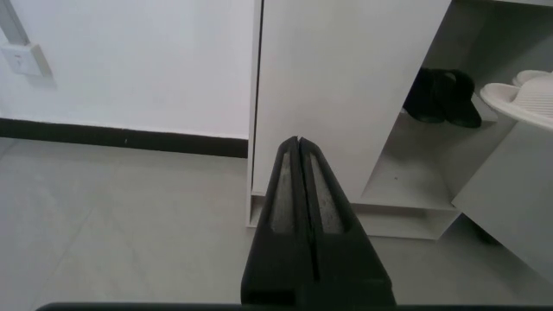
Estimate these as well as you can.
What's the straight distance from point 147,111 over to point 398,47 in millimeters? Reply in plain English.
Measured in 3D, the distance from point 147,111 to point 398,47 is 630 millimeters.
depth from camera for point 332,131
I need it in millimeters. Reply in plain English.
The range from the camera to point 332,131 is 468 millimeters.
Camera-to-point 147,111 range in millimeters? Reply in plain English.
The estimated depth of point 147,111 from the camera is 750 millimeters.
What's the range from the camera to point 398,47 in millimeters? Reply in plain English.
Point 398,47 lies at roughly 375 millimeters from the camera.
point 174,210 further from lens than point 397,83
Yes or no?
Yes
